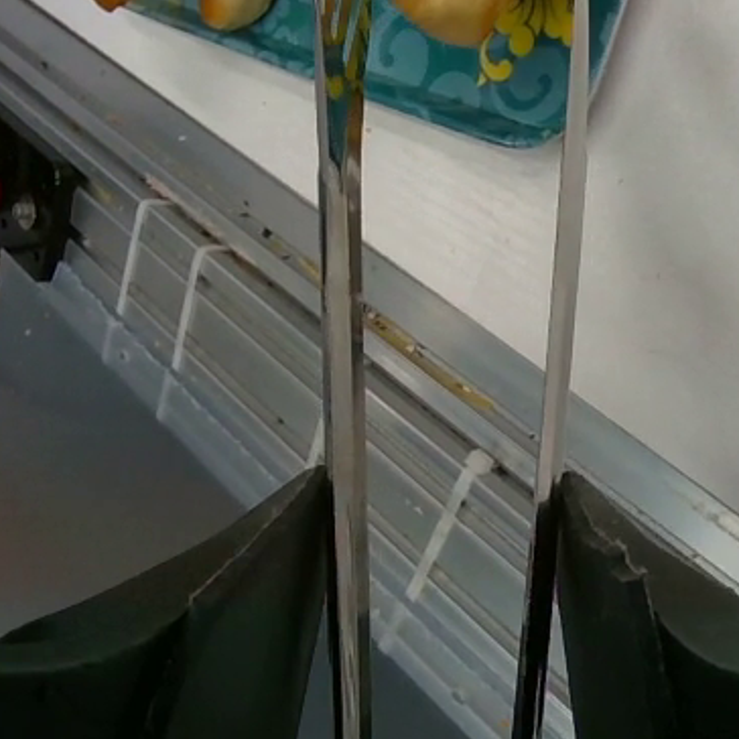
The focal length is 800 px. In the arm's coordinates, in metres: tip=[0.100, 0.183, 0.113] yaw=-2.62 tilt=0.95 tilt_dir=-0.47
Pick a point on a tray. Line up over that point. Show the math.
Tray: at (502, 92)
Going straight down, the gripper lands at: (672, 418)
Offset right in the picture ≈ -0.055 m
Offset up in the picture ≈ 0.096 m
Picture right, in the arm's axes = (cos(yaw), sin(yaw)) = (cos(-2.62), sin(-2.62)) = (-0.867, -0.498)
Picture up, in the arm's axes = (-sin(yaw), cos(yaw)) = (0.498, -0.867)
Move = offset right * picture right + offset up * picture up = -0.055 * (-0.867, -0.498) + 0.096 * (0.498, -0.867) = (0.095, -0.056) m
New position = tip + move = (0.100, 0.183) + (0.095, -0.056) = (0.195, 0.127) m
Distance to move = sqrt(0.095^2 + (-0.056)^2) = 0.110 m
Lined up already (within 0.02 m)? 0.110 >= 0.02, so no
